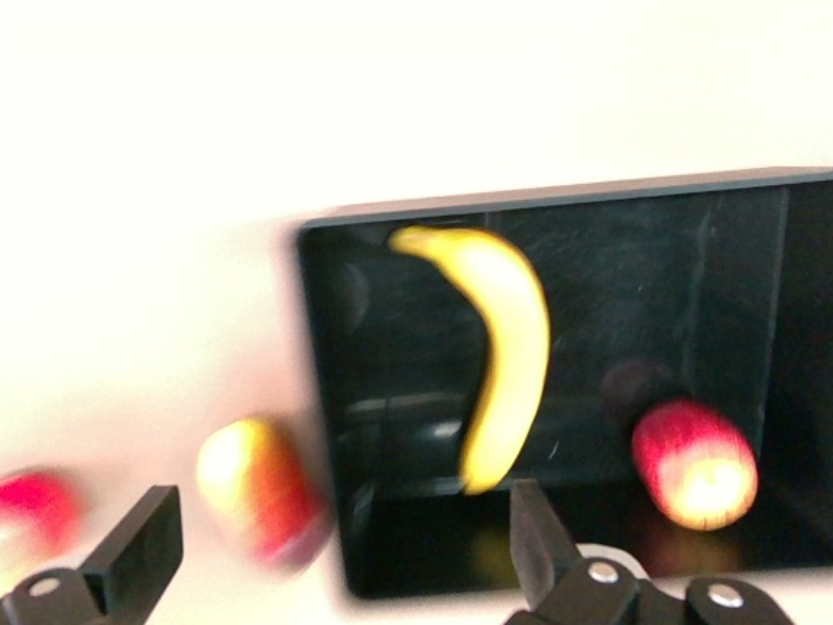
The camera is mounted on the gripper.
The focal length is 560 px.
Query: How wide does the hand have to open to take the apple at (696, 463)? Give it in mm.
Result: 69 mm
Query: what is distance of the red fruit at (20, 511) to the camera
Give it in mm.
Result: 384 mm from the camera.
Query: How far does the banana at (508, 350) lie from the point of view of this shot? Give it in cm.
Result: That's 35.6 cm.
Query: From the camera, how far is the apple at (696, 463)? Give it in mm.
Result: 351 mm, roughly.
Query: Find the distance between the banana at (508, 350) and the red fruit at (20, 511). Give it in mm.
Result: They're about 350 mm apart.
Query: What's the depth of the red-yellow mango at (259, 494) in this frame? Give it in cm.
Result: The depth is 37.2 cm.
